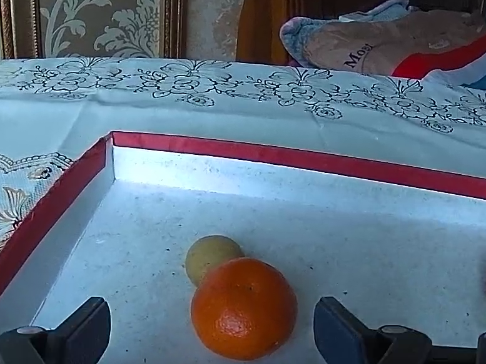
- Suppose the fingers open to 2 centimetres. Is the orange at (x=243, y=309) too wide to slip between them?
(a) No
(b) Yes
- (b)
- For the red-rimmed box lid, the stationary target, which direction must the orange at (x=243, y=309) be moved horizontally in the image?
(a) left
(b) right
- (a)
- Toward the orange at (x=243, y=309), does the red-rimmed box lid need to move up or down in the image?
(a) up
(b) down
- (b)
